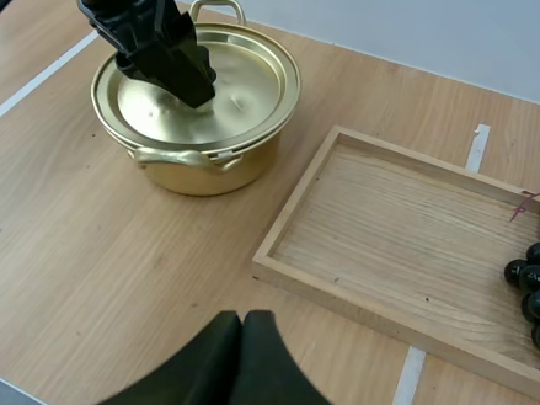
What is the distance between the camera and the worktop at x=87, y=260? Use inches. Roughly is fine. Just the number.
15
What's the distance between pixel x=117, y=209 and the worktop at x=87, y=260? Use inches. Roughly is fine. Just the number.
2
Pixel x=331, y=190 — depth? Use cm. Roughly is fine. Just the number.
41
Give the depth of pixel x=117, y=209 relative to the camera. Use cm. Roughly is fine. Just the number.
41
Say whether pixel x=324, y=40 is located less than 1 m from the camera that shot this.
Yes
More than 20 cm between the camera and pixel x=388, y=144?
Yes
